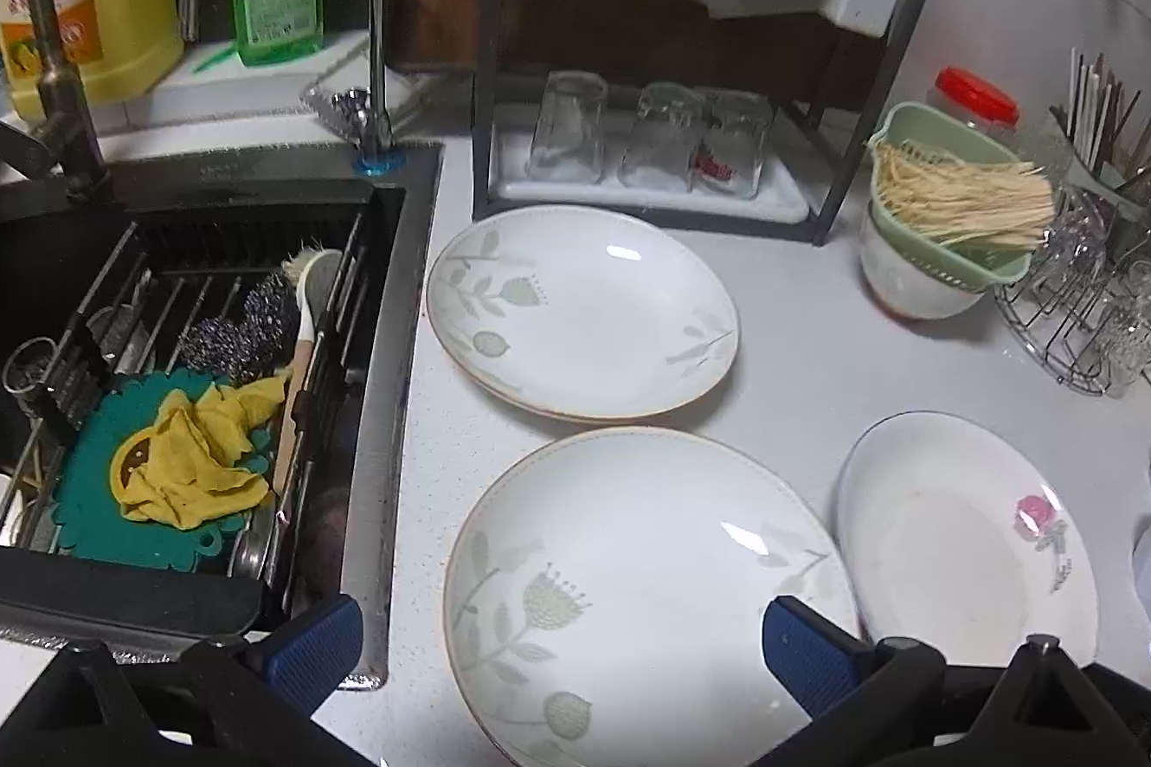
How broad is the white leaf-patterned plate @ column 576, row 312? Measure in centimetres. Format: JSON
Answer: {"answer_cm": 18}
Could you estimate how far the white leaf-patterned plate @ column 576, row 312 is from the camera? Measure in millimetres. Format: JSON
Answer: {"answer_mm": 407}
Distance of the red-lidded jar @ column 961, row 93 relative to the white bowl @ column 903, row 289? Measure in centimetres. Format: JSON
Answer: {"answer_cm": 26}
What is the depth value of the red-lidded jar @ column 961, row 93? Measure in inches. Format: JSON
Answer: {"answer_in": 18}
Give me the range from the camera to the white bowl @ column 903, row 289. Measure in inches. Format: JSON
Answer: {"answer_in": 17}
